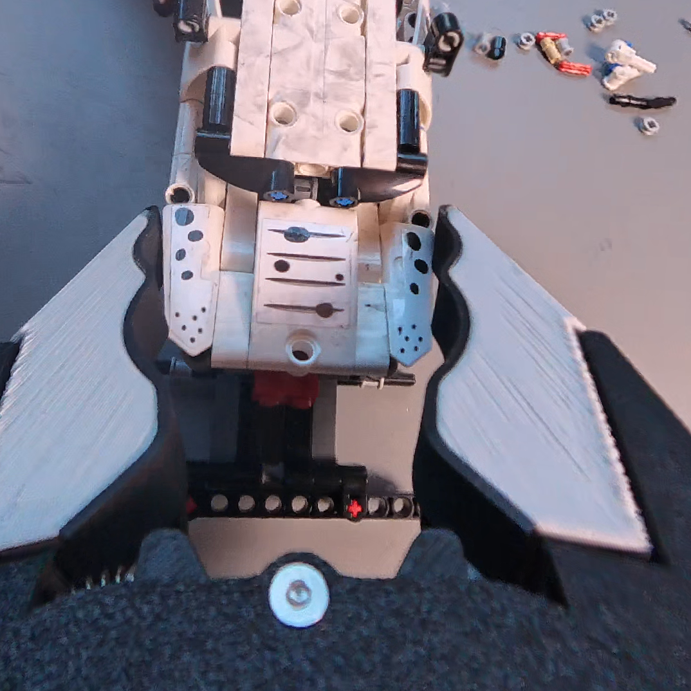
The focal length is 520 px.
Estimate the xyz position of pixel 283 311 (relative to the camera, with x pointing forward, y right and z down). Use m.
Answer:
(0.116, -0.014, -0.009)

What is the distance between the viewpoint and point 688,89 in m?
0.258

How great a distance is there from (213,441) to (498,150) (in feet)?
0.567

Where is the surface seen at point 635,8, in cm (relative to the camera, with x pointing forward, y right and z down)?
(26.5, 15.5, -18.2)

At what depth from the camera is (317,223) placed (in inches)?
4.71

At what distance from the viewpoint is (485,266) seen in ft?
0.362

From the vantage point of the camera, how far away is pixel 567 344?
9.3 centimetres

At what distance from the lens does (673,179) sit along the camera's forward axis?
0.243 meters

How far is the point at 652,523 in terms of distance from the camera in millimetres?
70

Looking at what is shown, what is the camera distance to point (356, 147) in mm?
119

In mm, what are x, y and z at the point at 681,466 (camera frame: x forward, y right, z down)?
(76, 44, 15)

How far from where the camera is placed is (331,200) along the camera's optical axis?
120 millimetres

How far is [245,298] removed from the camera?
0.116m
